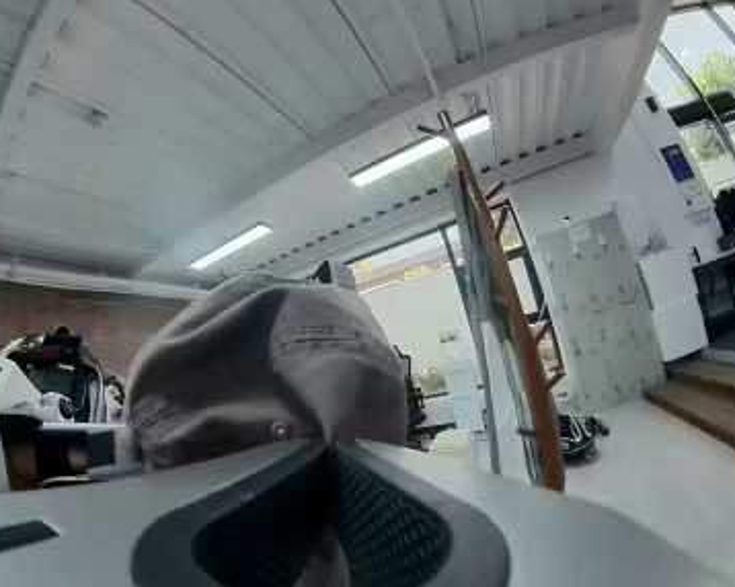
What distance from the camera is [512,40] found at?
1787 mm

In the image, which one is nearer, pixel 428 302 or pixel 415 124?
pixel 415 124

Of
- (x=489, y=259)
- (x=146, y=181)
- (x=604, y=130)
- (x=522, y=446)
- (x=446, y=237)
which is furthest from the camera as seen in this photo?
(x=446, y=237)

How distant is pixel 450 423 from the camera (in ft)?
11.887

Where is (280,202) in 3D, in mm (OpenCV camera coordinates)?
(-942, -1000, 3225)

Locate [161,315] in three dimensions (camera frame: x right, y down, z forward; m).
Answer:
(-2.997, 0.330, 3.975)

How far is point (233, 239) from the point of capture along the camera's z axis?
118.20 inches

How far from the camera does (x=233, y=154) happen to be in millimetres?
2297

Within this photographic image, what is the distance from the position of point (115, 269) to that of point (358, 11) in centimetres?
415.1

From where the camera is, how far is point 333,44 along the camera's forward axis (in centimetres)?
159.3

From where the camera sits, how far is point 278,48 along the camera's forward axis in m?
1.514

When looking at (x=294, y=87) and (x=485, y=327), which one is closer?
(x=485, y=327)

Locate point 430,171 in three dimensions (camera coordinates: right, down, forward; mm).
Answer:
(727, -1385, 3403)

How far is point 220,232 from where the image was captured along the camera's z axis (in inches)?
136.93

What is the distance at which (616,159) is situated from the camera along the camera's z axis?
3.128 meters

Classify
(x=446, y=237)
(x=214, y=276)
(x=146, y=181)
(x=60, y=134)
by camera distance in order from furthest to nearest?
1. (x=214, y=276)
2. (x=446, y=237)
3. (x=146, y=181)
4. (x=60, y=134)

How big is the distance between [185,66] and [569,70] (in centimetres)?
302.0

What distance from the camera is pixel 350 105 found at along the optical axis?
2152 millimetres

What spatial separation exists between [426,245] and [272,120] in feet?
9.061

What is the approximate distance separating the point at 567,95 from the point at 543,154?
975 millimetres

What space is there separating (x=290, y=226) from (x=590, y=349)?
366.8 centimetres

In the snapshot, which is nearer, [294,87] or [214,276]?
[294,87]

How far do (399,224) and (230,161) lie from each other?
2.332 metres
